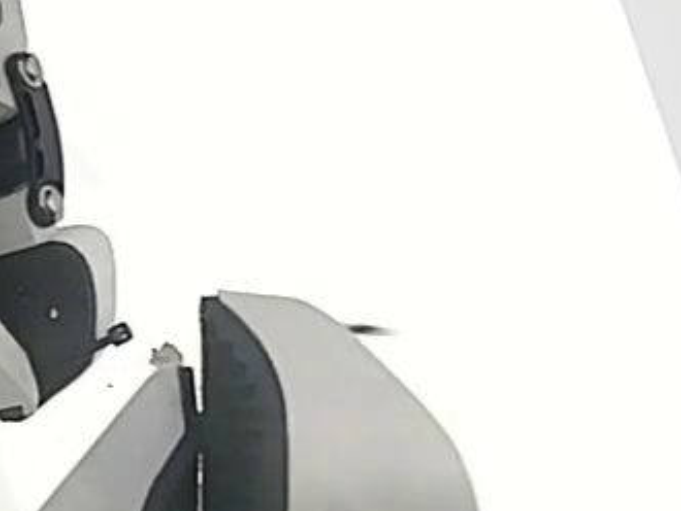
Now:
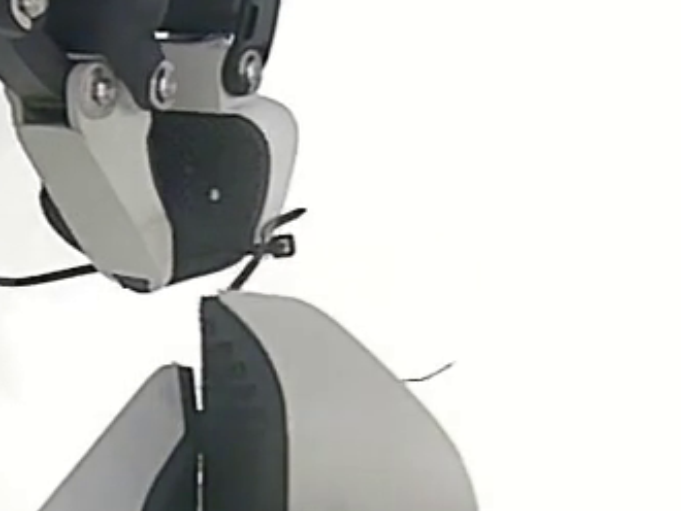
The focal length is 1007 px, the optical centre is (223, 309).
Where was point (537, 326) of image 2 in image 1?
[449, 380]
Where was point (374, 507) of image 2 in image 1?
moved
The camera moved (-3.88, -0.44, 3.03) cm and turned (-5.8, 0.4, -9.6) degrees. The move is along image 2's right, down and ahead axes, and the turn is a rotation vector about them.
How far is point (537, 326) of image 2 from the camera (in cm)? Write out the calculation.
In image 1: (449, 380)
Lens distortion: small
Without the rotation = (449, 380) rotated by (5.8, -0.4, 9.6) degrees = (434, 314)
Shift in x = 434 - 537 = -103 px
Pixels from centre = 434 - 223 = 211 px
Depth = (focal length × move right - pixels from centre × move ahead) / shift = (1007 × (-3.88) - 211 × 3.03) / (-103) = (-3907.16 - 639.33) / (-103) = -4546.49 / (-103) = 44.1 cm
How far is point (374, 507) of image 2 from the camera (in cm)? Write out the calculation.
In image 1: it moved, so can't triangulate
Depth ≈ 9.5 cm
